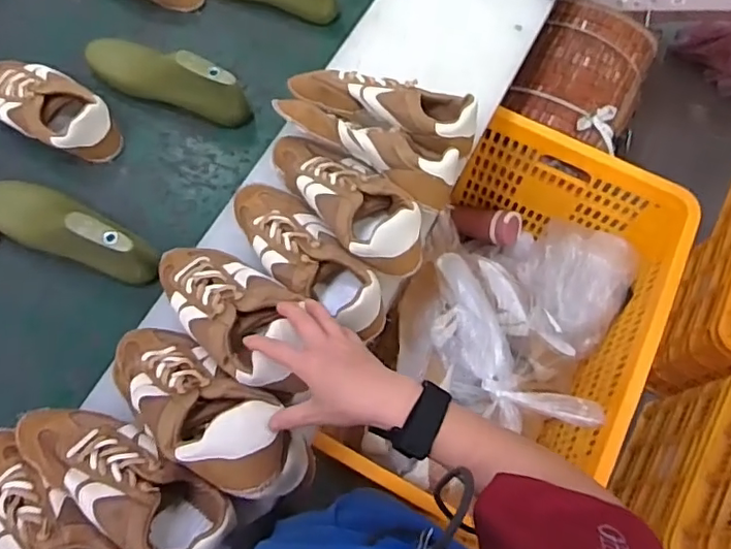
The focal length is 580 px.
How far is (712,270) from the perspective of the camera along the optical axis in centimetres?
137.3

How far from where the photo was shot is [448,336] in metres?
0.872

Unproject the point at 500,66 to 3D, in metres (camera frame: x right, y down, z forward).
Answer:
(0.199, -0.308, 0.863)

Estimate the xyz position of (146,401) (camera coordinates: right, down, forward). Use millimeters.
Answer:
(-209, 121, 555)

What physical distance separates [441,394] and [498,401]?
38.8 centimetres

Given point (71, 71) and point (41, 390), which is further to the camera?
point (71, 71)

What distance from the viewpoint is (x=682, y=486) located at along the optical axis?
1.104m

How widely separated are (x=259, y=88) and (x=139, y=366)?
1.615 feet

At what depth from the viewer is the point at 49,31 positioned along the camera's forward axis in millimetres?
895

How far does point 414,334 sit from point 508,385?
0.155 metres

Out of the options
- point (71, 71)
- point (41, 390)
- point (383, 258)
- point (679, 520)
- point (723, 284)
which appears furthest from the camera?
point (723, 284)

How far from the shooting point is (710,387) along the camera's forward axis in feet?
3.988

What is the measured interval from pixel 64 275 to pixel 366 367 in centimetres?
50.5

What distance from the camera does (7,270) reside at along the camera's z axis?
30.53 inches

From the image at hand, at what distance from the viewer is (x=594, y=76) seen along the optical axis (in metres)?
1.032

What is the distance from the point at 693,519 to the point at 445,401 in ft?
2.680

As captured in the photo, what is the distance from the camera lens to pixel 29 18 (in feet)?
2.982

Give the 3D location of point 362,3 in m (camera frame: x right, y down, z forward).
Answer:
(-0.004, -0.439, 0.945)

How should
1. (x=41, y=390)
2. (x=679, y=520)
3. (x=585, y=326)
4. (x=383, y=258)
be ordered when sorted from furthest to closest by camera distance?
(x=679, y=520) > (x=585, y=326) > (x=41, y=390) > (x=383, y=258)

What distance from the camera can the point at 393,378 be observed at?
0.488 meters

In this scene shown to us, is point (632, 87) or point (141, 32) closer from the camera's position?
point (141, 32)

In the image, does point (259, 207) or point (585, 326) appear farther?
point (585, 326)

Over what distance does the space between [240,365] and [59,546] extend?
227 millimetres
